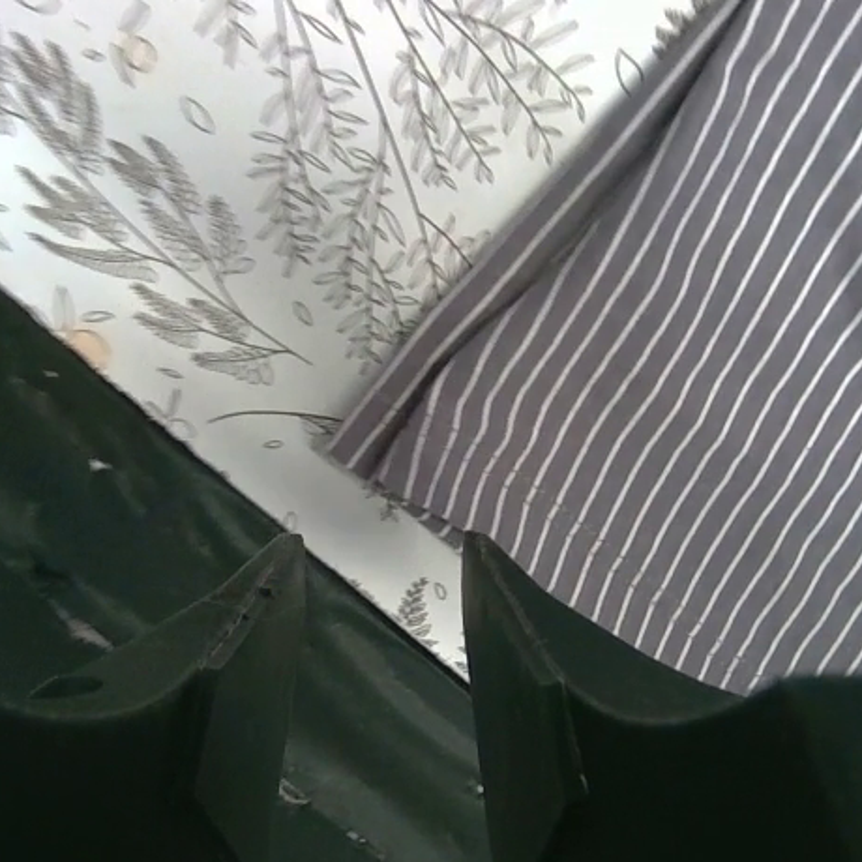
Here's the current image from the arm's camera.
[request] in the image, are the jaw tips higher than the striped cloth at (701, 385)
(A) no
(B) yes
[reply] A
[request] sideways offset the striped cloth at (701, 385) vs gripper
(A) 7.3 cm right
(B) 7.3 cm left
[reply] A
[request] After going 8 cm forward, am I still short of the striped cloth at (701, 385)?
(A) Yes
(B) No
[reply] B
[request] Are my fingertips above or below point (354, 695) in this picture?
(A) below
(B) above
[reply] B
